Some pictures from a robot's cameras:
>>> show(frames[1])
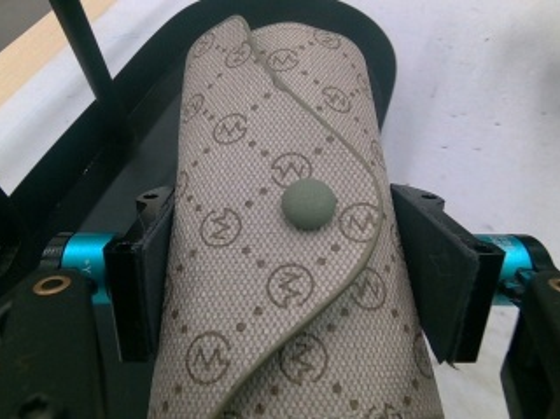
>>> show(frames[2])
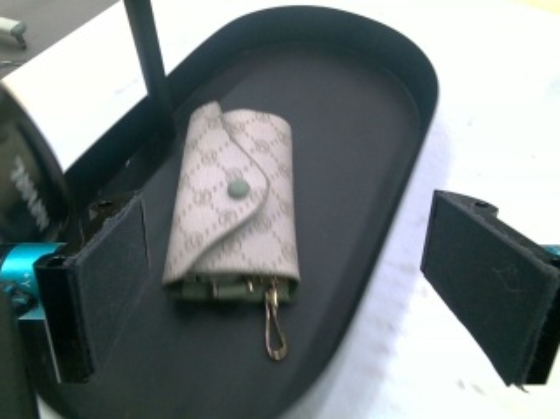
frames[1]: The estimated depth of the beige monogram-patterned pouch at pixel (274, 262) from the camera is 7.3 centimetres.
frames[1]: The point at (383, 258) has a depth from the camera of 8.0 centimetres.
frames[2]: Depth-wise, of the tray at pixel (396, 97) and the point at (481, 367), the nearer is the point at (481, 367).
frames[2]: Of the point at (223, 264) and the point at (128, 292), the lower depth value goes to the point at (128, 292).
